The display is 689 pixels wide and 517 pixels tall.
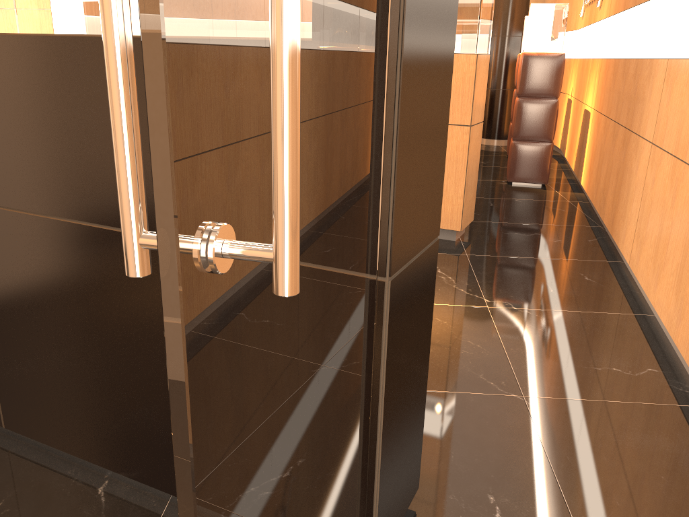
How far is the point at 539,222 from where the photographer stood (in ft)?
18.1

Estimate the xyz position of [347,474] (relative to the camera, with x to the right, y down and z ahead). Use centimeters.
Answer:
(1, 46, 128)

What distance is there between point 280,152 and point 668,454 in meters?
2.37

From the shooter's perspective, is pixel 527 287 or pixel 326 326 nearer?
pixel 326 326

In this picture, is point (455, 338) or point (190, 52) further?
point (455, 338)

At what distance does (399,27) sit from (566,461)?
176 centimetres

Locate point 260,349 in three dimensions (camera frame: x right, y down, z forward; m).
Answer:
(-0.10, 0.10, 0.68)

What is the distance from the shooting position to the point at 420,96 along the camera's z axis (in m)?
1.36

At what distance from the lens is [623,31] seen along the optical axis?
5.24 metres

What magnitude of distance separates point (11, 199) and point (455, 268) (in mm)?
3021

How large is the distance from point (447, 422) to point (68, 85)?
1840 millimetres

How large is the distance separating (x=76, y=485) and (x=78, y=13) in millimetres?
1514

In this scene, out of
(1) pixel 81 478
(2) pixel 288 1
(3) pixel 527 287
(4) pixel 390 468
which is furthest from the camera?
(3) pixel 527 287

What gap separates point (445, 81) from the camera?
5.00 ft

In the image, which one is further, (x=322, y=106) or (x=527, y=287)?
(x=527, y=287)

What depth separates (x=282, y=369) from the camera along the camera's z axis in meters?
0.76

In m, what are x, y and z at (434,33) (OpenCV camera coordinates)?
(0.21, -0.52, 1.38)

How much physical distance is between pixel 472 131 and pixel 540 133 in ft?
8.67

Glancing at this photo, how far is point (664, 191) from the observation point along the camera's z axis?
344 cm

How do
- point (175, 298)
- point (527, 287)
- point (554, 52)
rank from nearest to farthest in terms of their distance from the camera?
point (175, 298)
point (527, 287)
point (554, 52)

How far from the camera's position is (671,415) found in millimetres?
2551

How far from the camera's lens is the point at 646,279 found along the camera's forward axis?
362 centimetres

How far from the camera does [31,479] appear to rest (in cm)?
207
